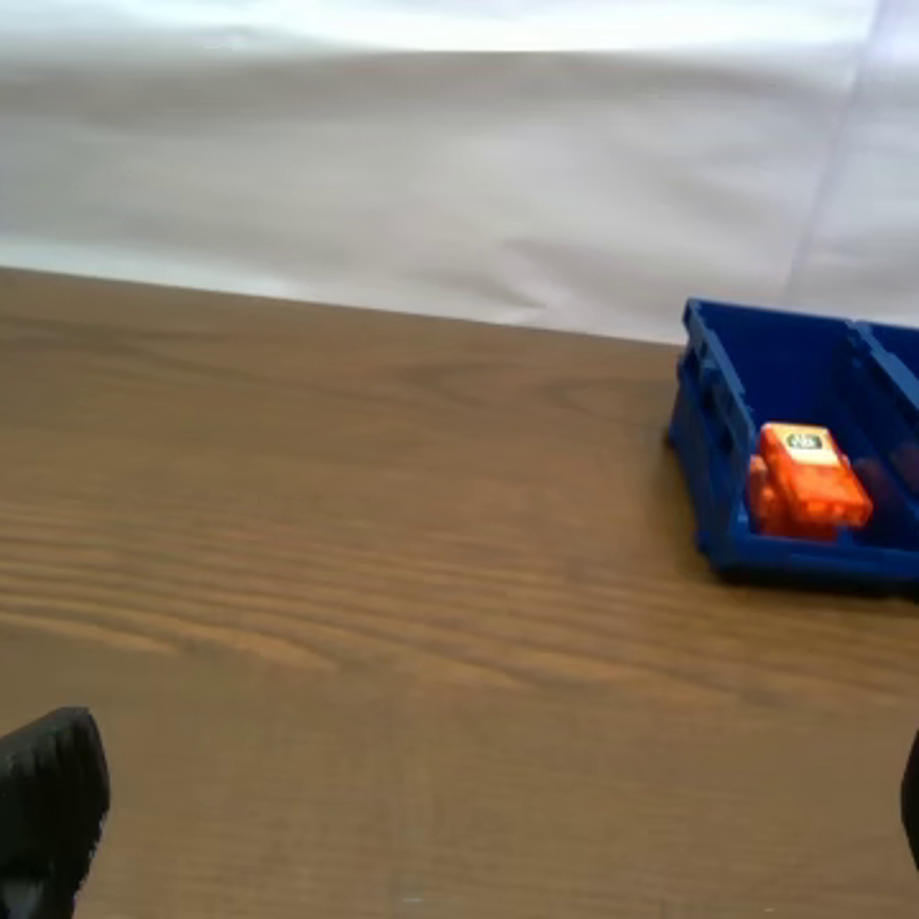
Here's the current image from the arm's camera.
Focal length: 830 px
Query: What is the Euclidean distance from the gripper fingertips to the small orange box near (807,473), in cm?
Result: The fingertips are 33.8 cm from the small orange box near (807,473).
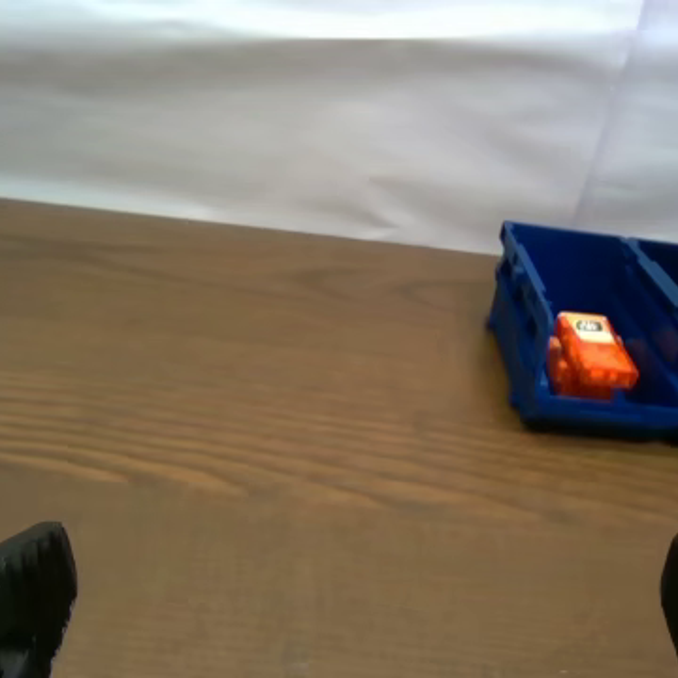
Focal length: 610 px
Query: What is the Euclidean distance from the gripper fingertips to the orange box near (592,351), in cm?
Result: The fingertips are 33.7 cm from the orange box near (592,351).
